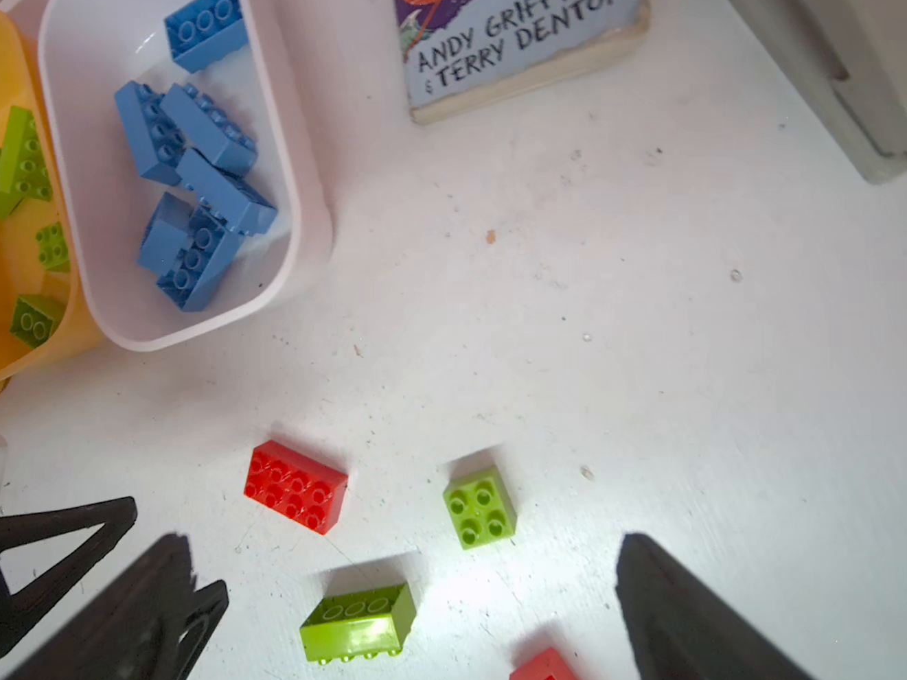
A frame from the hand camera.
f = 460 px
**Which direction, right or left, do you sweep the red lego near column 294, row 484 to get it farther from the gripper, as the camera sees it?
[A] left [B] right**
A

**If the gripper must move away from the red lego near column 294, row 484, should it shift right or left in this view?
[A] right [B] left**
A

